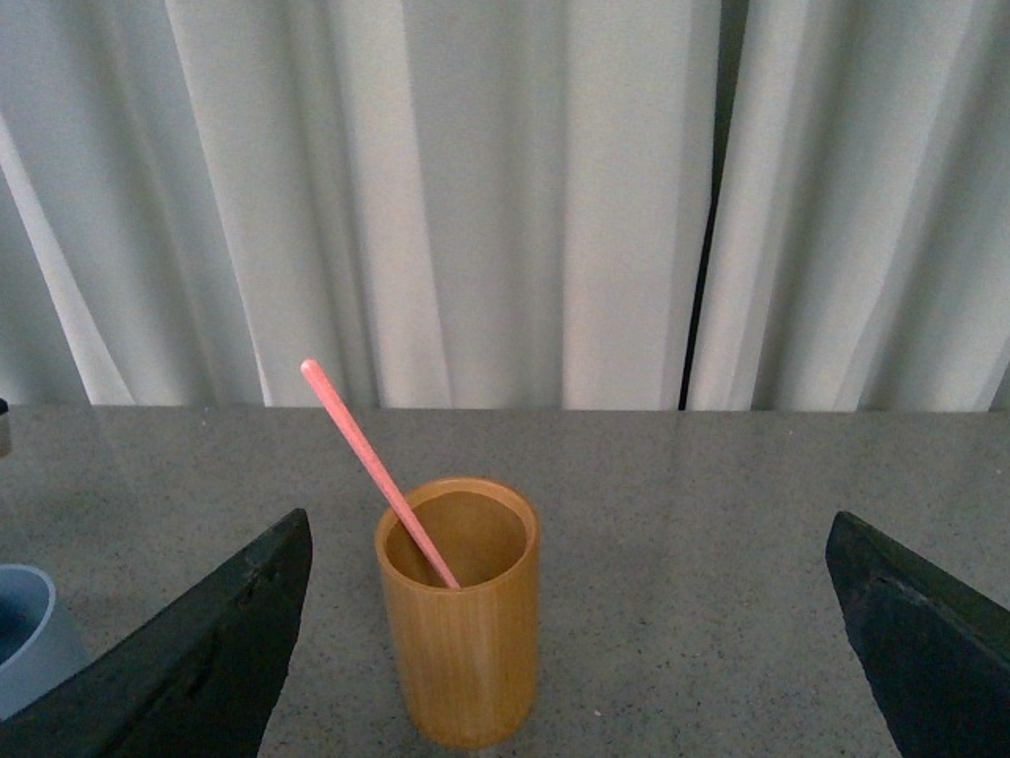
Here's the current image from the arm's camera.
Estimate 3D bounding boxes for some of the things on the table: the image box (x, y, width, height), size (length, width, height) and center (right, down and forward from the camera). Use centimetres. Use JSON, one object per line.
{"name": "orange cup", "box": [376, 477, 164, 273], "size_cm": [7.7, 7.4, 12.8], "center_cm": [-2.2, 13.1, 33.7]}

